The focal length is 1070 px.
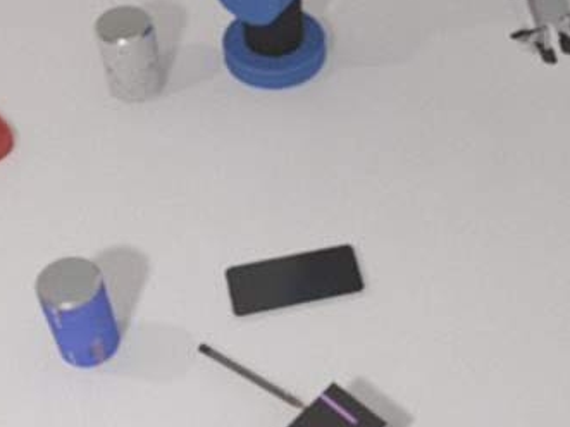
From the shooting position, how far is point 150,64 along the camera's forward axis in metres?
1.415

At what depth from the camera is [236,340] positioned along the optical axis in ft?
3.973

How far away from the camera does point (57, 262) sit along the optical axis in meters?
1.140

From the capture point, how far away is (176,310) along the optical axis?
1.241 m

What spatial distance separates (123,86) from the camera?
1.430 metres

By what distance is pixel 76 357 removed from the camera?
118.0 centimetres

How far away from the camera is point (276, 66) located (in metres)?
1.436

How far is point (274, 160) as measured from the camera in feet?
4.516
